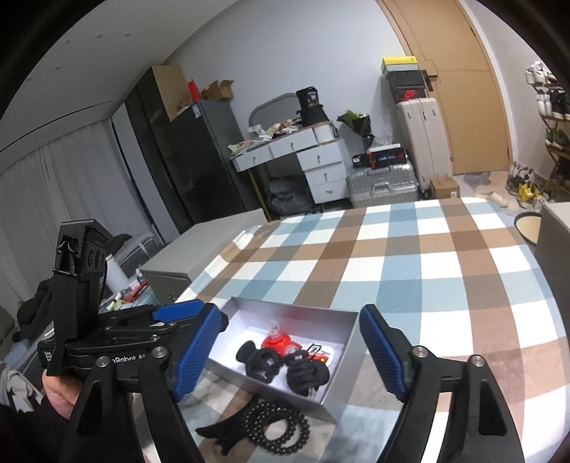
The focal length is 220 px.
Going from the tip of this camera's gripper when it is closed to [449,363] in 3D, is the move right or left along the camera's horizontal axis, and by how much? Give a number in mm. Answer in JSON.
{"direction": "right", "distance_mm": 63}

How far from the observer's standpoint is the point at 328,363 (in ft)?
0.716

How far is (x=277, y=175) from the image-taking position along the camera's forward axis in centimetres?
224.3

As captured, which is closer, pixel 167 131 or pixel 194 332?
pixel 194 332

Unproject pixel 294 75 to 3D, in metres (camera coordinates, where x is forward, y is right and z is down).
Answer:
(1.627, 0.026, -1.640)

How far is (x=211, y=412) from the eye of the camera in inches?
7.75

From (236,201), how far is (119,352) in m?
2.081

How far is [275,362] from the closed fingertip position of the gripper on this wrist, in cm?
12.8

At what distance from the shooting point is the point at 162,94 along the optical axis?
5.563 ft

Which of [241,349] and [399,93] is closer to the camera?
[241,349]

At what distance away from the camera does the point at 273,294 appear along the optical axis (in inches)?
14.84

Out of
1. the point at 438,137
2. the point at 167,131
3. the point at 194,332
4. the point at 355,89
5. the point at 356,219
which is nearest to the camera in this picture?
the point at 194,332

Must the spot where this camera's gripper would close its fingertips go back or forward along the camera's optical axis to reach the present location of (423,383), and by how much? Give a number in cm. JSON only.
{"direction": "back", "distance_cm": 7.5}

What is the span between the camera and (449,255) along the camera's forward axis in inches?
11.17

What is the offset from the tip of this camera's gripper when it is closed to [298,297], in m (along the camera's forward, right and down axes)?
(0.218, 0.010, 0.043)

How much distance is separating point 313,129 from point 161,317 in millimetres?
1638

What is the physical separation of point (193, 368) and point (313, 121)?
1782mm

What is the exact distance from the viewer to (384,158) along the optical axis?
1226 mm

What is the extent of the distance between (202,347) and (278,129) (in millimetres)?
1929

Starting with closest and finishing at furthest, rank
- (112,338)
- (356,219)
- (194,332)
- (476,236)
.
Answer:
(194,332)
(112,338)
(476,236)
(356,219)

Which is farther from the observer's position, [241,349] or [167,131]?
[167,131]

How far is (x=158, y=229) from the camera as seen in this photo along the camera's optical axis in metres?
2.904

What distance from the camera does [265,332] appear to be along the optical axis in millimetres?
297

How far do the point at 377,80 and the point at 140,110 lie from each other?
2.709 m

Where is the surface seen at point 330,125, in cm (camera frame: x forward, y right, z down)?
(153.4, 30.7, -96.7)

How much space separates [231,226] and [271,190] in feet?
4.777

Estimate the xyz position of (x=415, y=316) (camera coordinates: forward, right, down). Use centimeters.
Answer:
(22.7, 15.1, 8.3)
